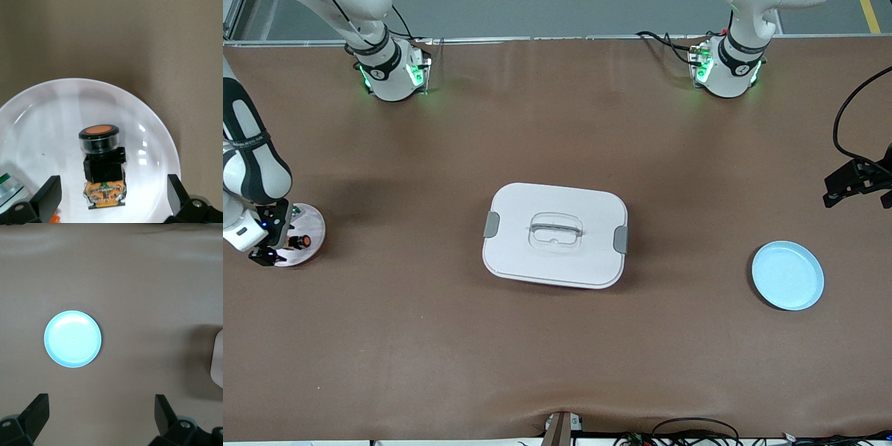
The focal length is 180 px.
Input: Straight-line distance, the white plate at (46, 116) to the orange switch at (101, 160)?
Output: The distance separating the white plate at (46, 116) and the orange switch at (101, 160) is roughly 0.067 meters.
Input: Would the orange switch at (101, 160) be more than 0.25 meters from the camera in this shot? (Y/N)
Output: N
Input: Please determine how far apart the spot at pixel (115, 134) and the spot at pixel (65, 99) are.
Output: The spot at pixel (115, 134) and the spot at pixel (65, 99) are 0.056 meters apart.
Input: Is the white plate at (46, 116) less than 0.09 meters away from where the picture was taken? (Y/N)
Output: N
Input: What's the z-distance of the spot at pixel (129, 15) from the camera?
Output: From the viewpoint of this photo, the spot at pixel (129, 15) is 0.160 meters away.
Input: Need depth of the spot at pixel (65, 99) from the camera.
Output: The estimated depth of the spot at pixel (65, 99) from the camera is 0.167 meters.
